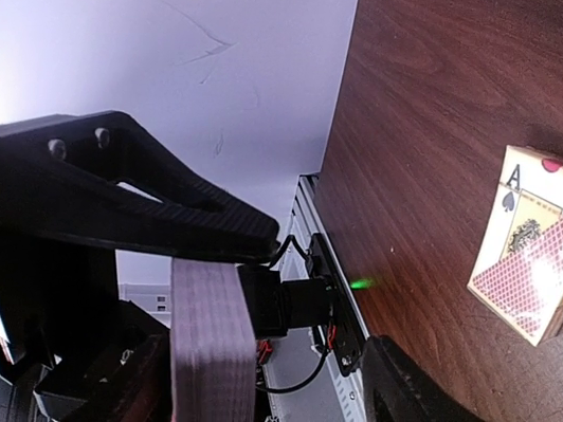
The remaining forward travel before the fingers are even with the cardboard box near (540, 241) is 5.1 centimetres.
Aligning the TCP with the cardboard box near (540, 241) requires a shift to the right.
